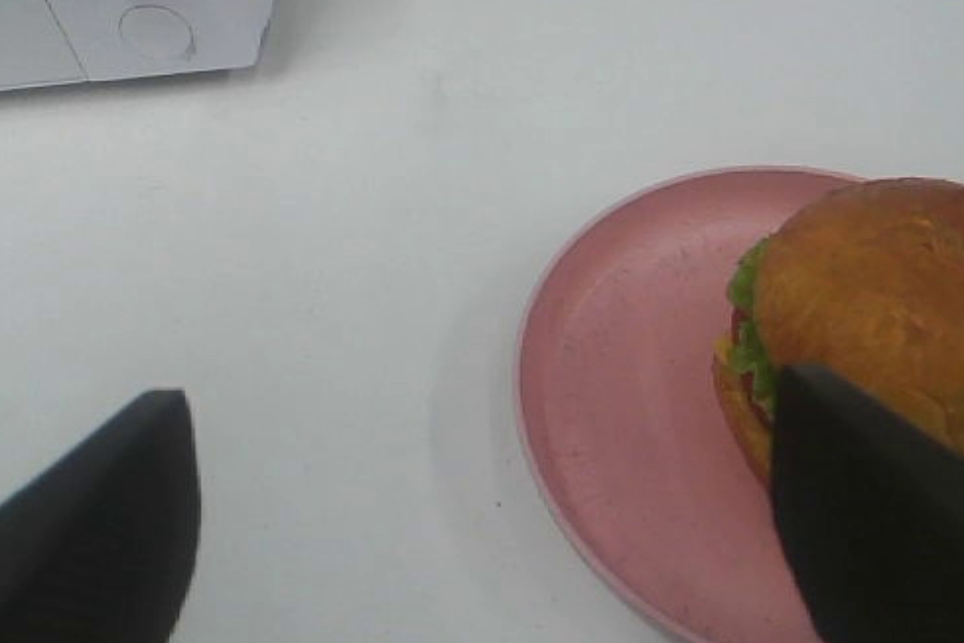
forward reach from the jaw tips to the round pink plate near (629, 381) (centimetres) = 25.1
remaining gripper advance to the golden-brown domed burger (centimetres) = 16.4
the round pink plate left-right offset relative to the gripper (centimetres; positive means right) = 6.6
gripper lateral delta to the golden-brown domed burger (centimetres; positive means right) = 13.3
